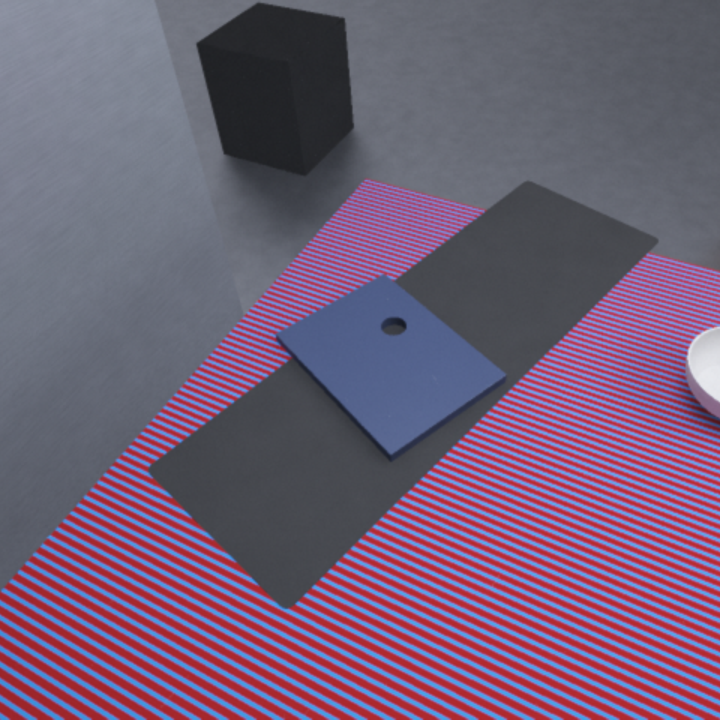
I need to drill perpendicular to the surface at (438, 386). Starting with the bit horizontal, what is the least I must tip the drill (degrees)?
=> 90 degrees
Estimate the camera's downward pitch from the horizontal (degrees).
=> 49 degrees
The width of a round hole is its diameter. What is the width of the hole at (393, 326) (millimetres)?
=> 29mm
